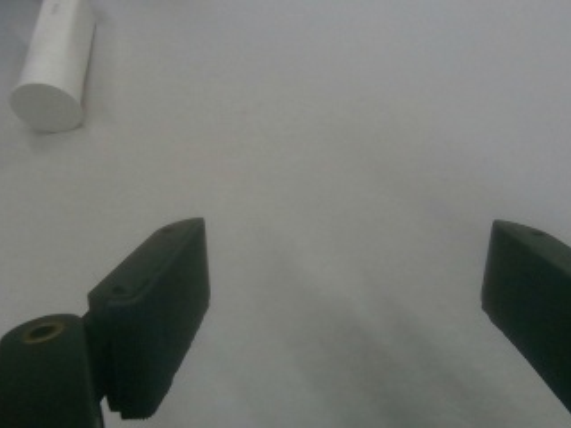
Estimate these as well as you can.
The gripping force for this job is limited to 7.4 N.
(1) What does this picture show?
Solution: A robot gripper's dark fingers are seen over a plain pale surface, with a white cylindrical object near the top left corner.
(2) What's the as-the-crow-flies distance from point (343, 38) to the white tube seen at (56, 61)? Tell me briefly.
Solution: Straight line: 5.6 inches.
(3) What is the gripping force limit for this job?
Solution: 7.4 N
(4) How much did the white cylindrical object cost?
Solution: The photo can't tell me its price.
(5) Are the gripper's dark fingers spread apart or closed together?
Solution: Spread apart
